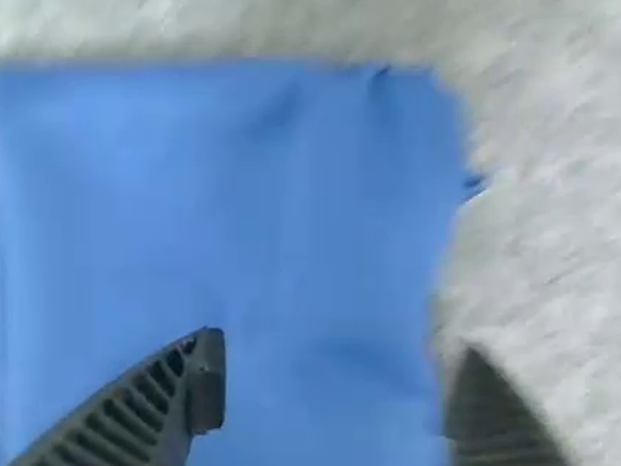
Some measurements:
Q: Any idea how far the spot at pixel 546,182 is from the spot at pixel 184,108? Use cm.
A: 11.6 cm
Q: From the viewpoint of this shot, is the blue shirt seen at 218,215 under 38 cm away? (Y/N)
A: Y
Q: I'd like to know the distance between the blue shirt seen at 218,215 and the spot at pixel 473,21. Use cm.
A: 9.8 cm
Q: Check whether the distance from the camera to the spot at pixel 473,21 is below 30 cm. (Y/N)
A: Y
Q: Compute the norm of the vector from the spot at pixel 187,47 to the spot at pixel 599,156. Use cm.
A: 13.3 cm
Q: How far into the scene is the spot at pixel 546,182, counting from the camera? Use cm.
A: 21.7 cm
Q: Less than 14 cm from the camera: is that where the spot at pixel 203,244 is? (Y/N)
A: N
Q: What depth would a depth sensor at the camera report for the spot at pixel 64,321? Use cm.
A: 19.5 cm
